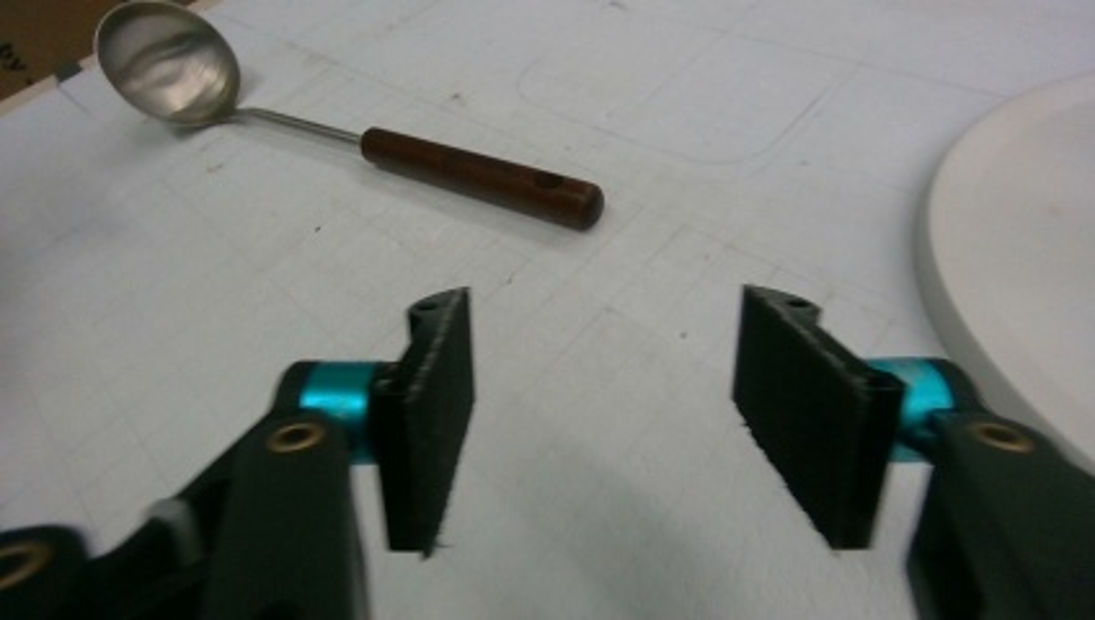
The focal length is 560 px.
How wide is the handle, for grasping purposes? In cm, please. 1.8 cm
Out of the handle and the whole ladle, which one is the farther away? the whole ladle
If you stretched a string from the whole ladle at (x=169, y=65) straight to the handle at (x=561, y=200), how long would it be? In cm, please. 26.8 cm
